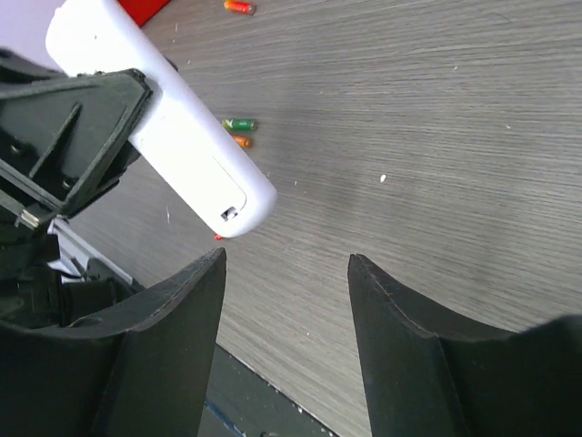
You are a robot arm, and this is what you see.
The distance from the camera to the point at (263, 335) is 313 millimeters.
The distance of the point at (466, 177) from the point at (373, 75) is about 105 millimeters.
From the camera's viewpoint, the farther of the point at (459, 188) and the point at (373, 75) is the point at (373, 75).
The vector from the point at (174, 396) to the point at (533, 75) has a length of 235 millimeters.
Relative to the camera, the point at (312, 226) sits at a depth of 290 millimeters.
The depth of the point at (174, 396) is 87 millimeters.
The point at (466, 177) is at a depth of 217 millimeters.
